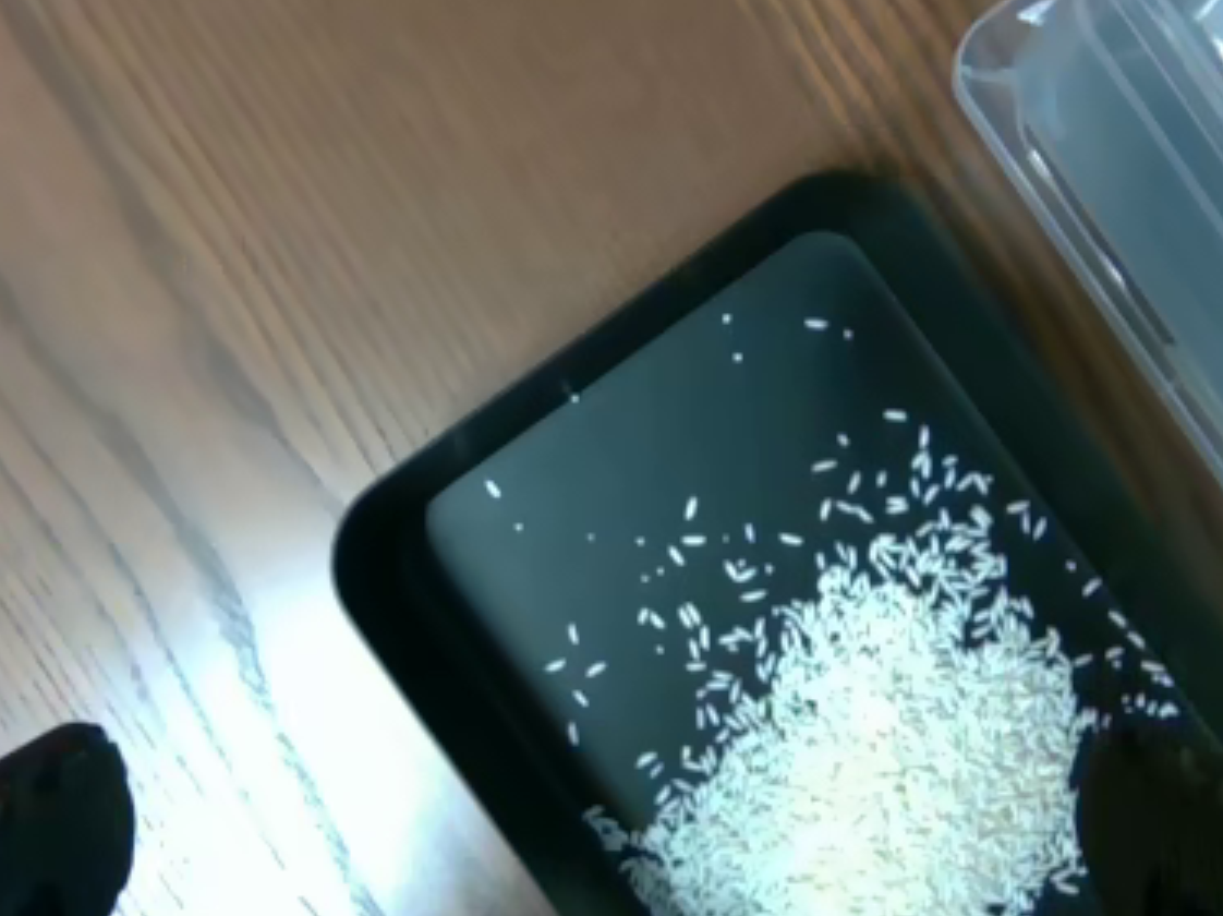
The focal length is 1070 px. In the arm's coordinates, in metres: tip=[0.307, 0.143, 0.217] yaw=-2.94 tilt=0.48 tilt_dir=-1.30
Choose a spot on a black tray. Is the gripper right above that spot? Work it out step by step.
Black tray: at (691, 404)
Spot straight below the gripper: (614, 533)
Error right in the picture ≈ 0.022 m
Error up in the picture ≈ 0.039 m
Picture right, in the arm's axes = (cos(yaw), sin(yaw)) = (cos(-2.94), sin(-2.94)) = (-0.980, -0.200)
Picture up, in the arm's axes = (-sin(yaw), cos(yaw)) = (0.200, -0.980)
Move = error right × picture right + error up × picture up = 0.022 × (-0.980, -0.200) + 0.039 × (0.200, -0.980) = (-0.014, -0.043) m
Goal = tip + move = (0.307, 0.143) + (-0.014, -0.043) = (0.293, 0.100) m
Length of the move = √((-0.014)² + (-0.043)²) = 0.045 m
Lined up (within 0.02 m)? 0.045 ≥ 0.02, so no
